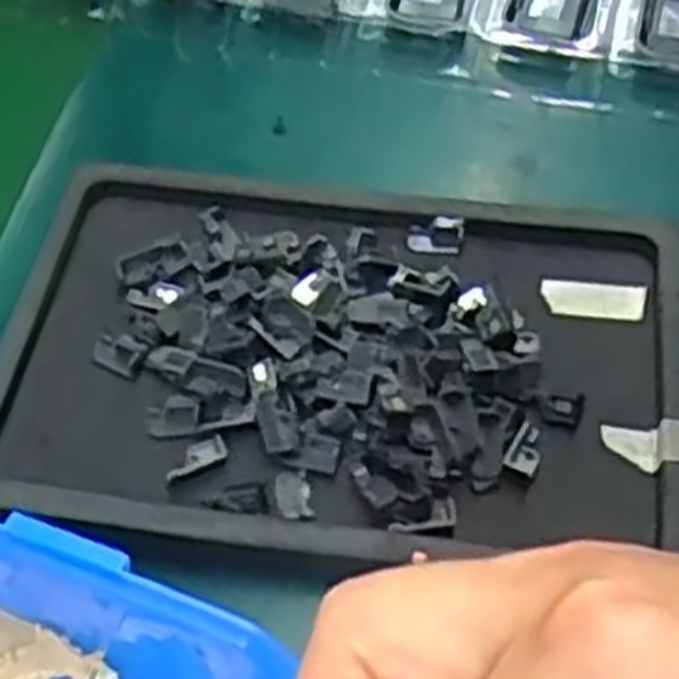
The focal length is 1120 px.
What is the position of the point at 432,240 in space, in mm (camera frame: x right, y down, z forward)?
(37, -40, 444)

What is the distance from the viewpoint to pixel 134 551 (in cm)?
37.5

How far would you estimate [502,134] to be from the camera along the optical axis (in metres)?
0.49

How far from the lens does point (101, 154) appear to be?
1.578ft

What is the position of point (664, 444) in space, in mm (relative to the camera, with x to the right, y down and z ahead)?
(111, 36, 387)

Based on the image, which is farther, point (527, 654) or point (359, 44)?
point (359, 44)

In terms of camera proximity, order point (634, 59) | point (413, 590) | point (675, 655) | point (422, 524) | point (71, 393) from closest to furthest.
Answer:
point (675, 655), point (413, 590), point (422, 524), point (71, 393), point (634, 59)

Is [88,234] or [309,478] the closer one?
[309,478]

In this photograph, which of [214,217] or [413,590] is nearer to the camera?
[413,590]

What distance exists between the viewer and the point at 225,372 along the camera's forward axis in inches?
15.50

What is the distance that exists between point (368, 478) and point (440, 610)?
7.07 inches

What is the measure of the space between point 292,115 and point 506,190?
0.10 meters

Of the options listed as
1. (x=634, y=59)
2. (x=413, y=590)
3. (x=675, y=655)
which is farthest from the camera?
(x=634, y=59)

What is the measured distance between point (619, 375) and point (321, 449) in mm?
112

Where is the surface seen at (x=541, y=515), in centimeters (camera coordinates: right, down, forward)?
(6.8, 5.9, 38.3)

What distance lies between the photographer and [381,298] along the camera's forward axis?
1.366 ft

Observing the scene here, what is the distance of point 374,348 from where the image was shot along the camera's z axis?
39.9 centimetres

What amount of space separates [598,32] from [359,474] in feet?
0.83

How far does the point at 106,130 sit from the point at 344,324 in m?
0.16

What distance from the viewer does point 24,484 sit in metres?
0.38

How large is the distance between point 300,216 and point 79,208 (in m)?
0.09

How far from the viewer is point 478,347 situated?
0.40m

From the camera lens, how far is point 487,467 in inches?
15.21
